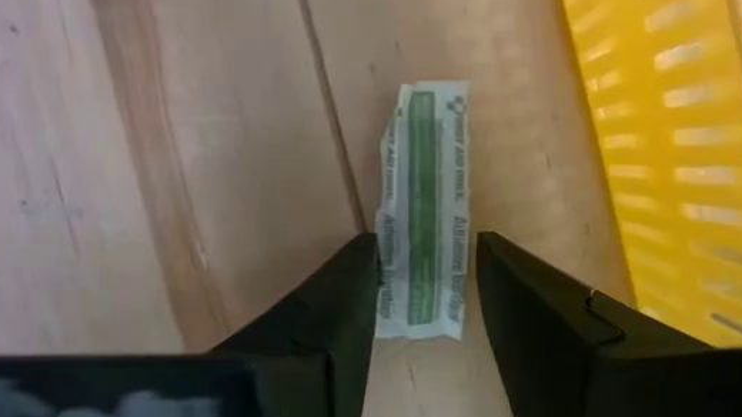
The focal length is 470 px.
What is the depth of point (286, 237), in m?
0.104
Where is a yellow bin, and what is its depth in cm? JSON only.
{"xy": [705, 3], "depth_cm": 6.7}
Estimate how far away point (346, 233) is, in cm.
10.6
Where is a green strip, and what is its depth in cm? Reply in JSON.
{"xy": [420, 117], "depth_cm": 9.9}
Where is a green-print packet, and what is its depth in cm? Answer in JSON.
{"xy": [424, 212], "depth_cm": 10.0}
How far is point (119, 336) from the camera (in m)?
0.098
